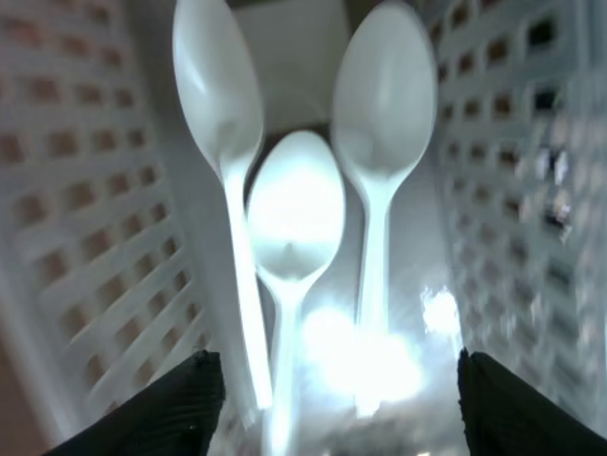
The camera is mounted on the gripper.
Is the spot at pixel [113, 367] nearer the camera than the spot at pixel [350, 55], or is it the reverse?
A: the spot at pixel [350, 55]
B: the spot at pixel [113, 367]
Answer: B
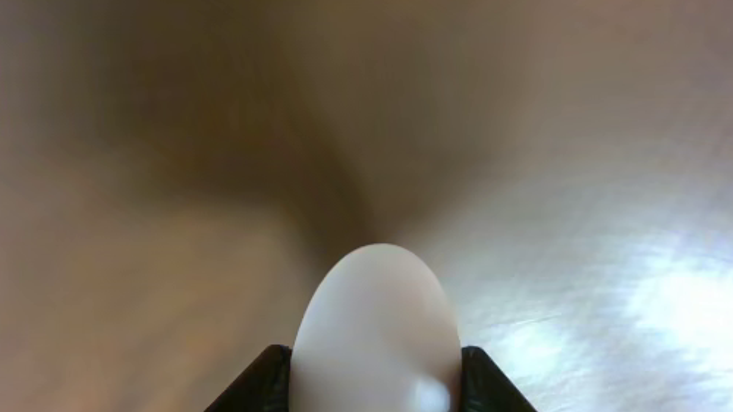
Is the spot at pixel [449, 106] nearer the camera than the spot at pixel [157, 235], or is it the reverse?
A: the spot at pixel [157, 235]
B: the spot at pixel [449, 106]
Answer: B
